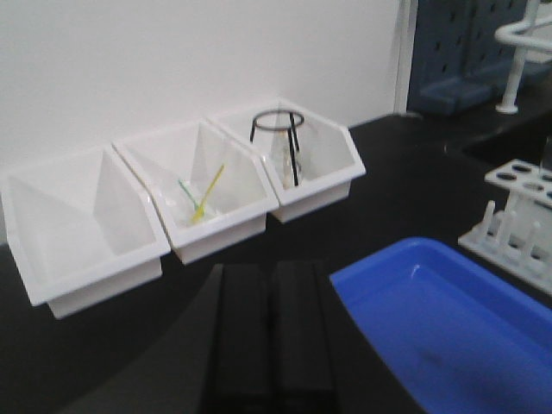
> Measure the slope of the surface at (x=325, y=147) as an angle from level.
86°
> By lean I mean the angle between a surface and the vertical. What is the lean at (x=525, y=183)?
88°
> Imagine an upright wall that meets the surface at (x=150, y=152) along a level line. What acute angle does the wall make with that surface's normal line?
84°
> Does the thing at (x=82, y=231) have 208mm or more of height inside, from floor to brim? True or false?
False
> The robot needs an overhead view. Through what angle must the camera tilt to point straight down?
56°
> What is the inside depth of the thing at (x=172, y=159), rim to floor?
99mm
